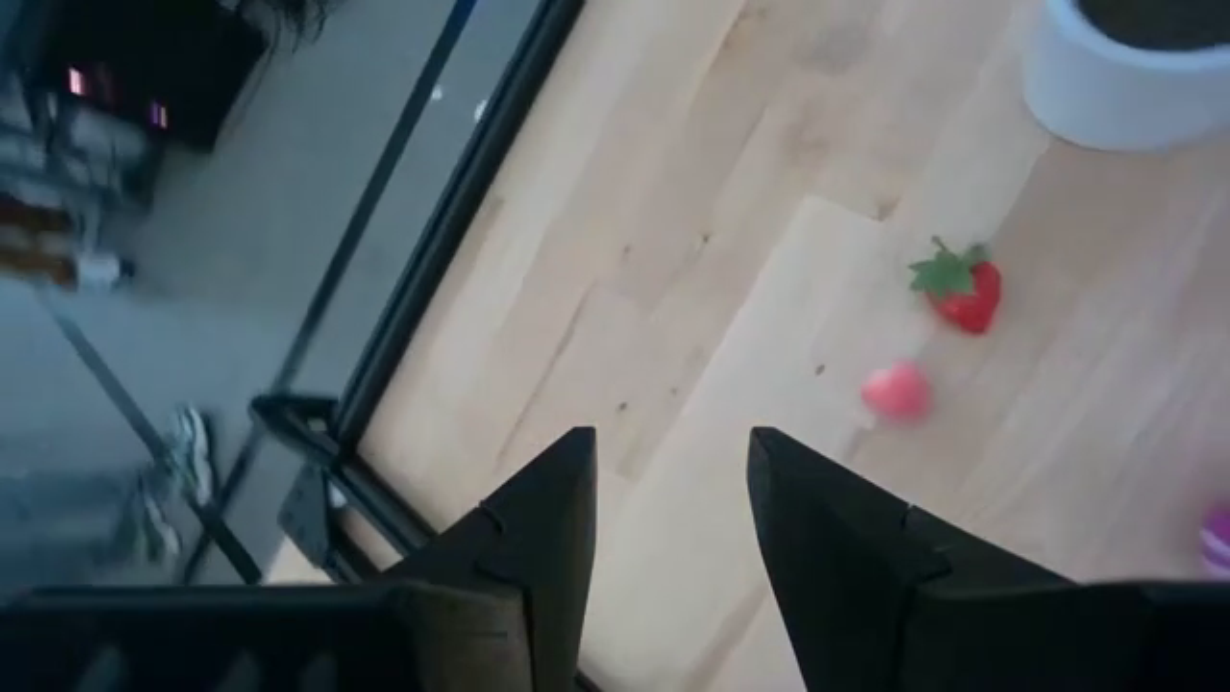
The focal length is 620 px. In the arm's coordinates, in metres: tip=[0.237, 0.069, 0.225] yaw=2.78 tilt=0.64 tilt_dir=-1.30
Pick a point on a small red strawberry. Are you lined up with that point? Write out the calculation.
Small red strawberry: at (954, 277)
Spot straight below the gripper: (827, 453)
Gap right in the picture ~ 0.064 m
Gap up in the picture ~ 0.081 m
Picture right, in the arm's axes = (cos(yaw), sin(yaw)) = (cos(2.78), sin(2.78)) = (-0.935, 0.354)
Picture up, in the arm's axes = (-sin(yaw), cos(yaw)) = (-0.354, -0.935)
Move = gap right * picture right + gap up * picture up = 0.064 * (-0.935, 0.354) + 0.081 * (-0.354, -0.935) = (-0.089, -0.053) m
New position = tip + move = (0.237, 0.069) + (-0.089, -0.053) = (0.148, 0.016) m
Length of the move = sqrt((-0.089)**2 + (-0.053)**2) = 0.104 m
Lined up (within 0.02 m)? 0.104 >= 0.02, so no
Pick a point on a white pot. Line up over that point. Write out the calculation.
White pot: at (1125, 98)
Spot straight below the gripper: (827, 453)
Gap right in the picture ~ 0.130 m
Gap up in the picture ~ 0.141 m
Picture right, in the arm's axes = (cos(yaw), sin(yaw)) = (cos(2.78), sin(2.78)) = (-0.935, 0.354)
Picture up, in the arm's axes = (-sin(yaw), cos(yaw)) = (-0.354, -0.935)
Move = gap right * picture right + gap up * picture up = 0.130 * (-0.935, 0.354) + 0.141 * (-0.354, -0.935) = (-0.171, -0.086) m
New position = tip + move = (0.237, 0.069) + (-0.171, -0.086) = (0.066, -0.017) m
Length of the move = sqrt((-0.171)**2 + (-0.086)**2) = 0.191 m
Lined up to begin with (within 0.02 m)? 0.191 >= 0.02, so no
